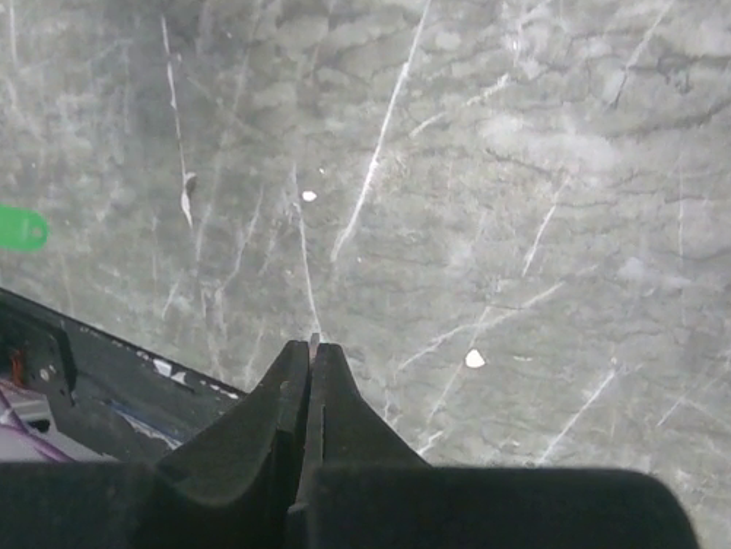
| depth of the point at (301, 393) | 4.2 inches |
| depth of the point at (40, 107) | 15.4 inches |
| depth of the point at (636, 314) | 9.3 inches |
| depth of the point at (369, 338) | 12.3 inches |
| depth of the point at (183, 10) | 11.7 inches |
| depth of the point at (406, 104) | 10.0 inches |
| depth reading for the point at (458, 354) | 11.3 inches |
| 3D distance between the point at (636, 314) and the point at (183, 10) | 9.5 inches |
